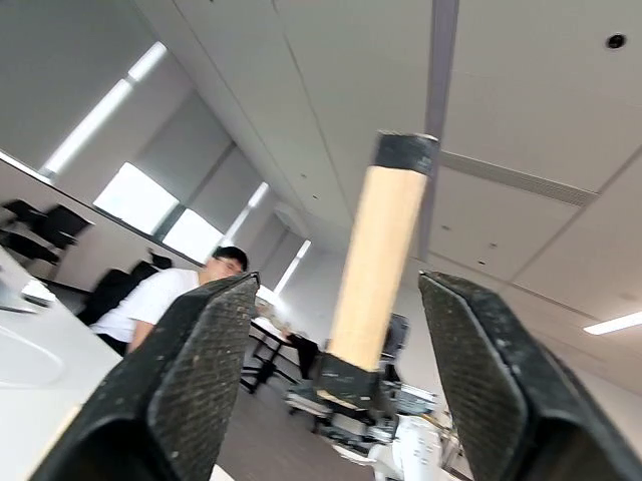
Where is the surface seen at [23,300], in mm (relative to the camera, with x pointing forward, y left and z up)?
(822, 838, -109)

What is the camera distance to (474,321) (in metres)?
0.07

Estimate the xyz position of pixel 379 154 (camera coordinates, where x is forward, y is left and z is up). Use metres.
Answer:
(0.159, -0.025, 0.055)

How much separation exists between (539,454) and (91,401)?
0.240 ft

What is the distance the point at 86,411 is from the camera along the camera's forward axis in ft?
0.16

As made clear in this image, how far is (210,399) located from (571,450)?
0.07m

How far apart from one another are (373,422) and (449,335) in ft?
0.64

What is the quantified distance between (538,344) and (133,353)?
0.08 meters

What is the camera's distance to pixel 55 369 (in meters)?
0.63

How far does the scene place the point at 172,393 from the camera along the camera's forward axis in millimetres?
54

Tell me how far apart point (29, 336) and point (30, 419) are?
326 millimetres

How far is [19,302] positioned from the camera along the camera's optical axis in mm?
801

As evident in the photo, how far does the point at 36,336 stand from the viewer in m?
0.70

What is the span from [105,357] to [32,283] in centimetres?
44.4

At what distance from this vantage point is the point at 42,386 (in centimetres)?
55.4

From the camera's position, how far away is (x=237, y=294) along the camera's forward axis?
0.273 feet

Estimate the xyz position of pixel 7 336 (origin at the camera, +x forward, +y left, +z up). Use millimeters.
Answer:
(635, 686, -161)

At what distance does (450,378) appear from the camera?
76mm
